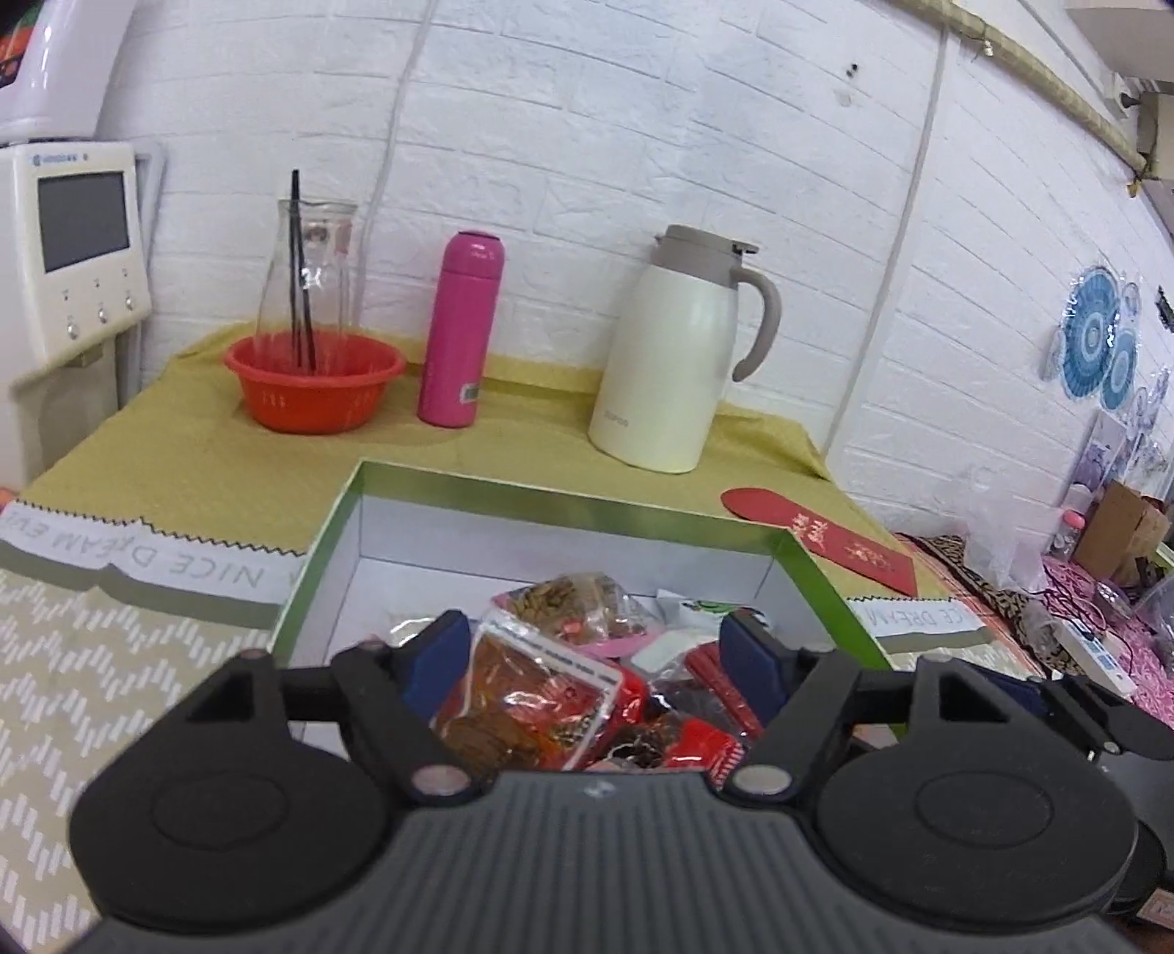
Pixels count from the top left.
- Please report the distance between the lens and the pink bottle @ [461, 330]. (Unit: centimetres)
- 50.6 centimetres
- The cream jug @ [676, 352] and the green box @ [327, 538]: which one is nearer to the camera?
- the green box
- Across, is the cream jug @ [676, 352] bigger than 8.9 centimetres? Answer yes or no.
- yes
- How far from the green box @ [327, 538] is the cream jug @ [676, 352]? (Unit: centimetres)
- 40.0 centimetres
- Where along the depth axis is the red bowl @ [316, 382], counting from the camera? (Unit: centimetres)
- 39.6 centimetres
